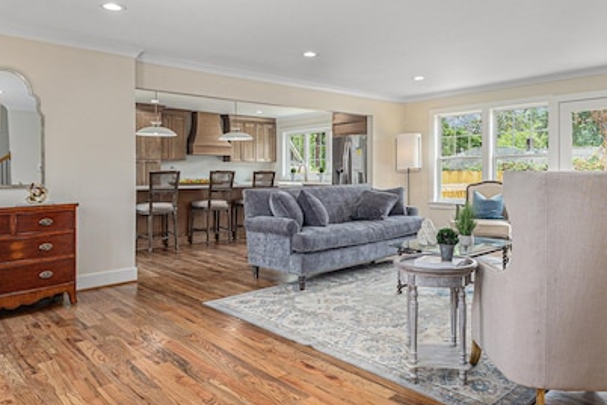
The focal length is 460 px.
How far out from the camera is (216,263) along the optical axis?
5.76m

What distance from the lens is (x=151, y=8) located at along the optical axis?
3.56 m

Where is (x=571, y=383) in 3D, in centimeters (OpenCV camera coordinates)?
(112, 75, 189)

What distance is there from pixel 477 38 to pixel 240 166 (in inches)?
265

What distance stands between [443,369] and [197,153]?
24.6ft

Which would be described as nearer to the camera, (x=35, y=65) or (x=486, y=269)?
(x=486, y=269)

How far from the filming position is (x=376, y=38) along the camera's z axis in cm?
428

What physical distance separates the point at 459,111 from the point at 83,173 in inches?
206

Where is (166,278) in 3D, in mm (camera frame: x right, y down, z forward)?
(-1402, 780, 4966)

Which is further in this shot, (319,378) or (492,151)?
(492,151)

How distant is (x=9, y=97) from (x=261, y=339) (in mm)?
3044

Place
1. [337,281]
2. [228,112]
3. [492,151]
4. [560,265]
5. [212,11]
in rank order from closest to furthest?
[560,265] → [212,11] → [337,281] → [492,151] → [228,112]

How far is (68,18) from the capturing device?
12.6ft

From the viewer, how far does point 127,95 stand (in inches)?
186

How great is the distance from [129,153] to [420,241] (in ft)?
10.3

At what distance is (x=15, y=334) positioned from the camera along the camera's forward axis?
3381 mm

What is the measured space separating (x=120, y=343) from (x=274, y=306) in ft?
3.95

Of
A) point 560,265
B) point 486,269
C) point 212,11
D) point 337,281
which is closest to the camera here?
point 560,265

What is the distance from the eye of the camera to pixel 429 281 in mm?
2317

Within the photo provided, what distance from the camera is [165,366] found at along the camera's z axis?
2.73 m

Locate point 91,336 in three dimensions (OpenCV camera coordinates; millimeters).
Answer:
(-1413, 889, 3271)

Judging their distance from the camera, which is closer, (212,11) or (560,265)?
(560,265)

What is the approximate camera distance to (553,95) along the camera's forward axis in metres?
5.85
